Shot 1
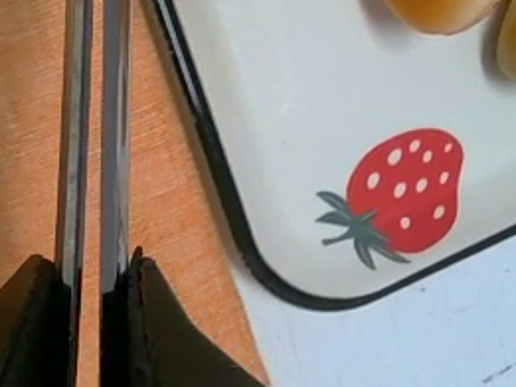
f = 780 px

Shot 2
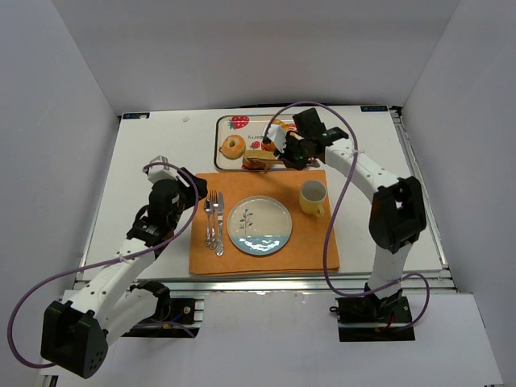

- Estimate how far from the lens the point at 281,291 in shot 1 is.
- 11.4 inches
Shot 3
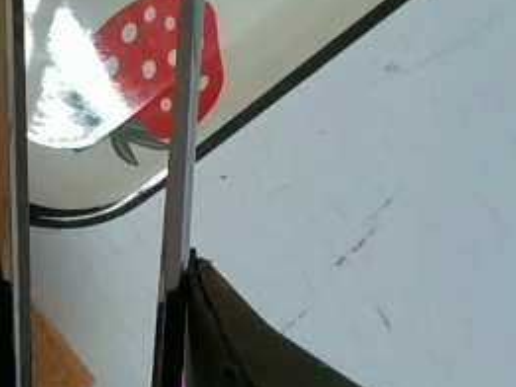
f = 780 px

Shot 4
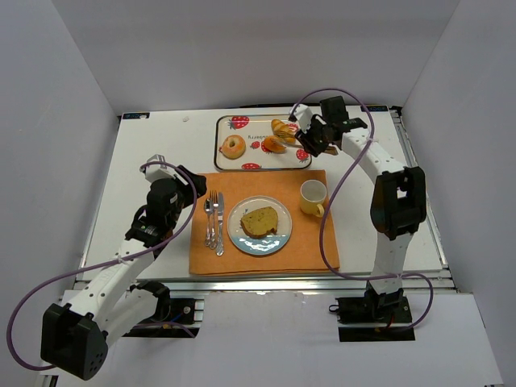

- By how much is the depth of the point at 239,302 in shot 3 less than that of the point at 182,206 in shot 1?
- 5.7 inches
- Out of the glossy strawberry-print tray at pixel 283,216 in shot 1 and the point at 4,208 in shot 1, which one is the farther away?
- The glossy strawberry-print tray at pixel 283,216 in shot 1
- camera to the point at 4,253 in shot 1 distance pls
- 9.9 inches
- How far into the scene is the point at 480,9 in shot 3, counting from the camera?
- 12.0 inches
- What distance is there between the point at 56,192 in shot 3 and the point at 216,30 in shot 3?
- 3.0 inches
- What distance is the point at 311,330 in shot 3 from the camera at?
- 12.0 inches
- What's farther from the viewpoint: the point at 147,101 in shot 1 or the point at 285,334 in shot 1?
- The point at 285,334 in shot 1
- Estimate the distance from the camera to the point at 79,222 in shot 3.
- 9.6 inches
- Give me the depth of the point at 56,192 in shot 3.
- 9.6 inches
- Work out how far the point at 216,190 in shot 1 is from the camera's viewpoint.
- 10.8 inches
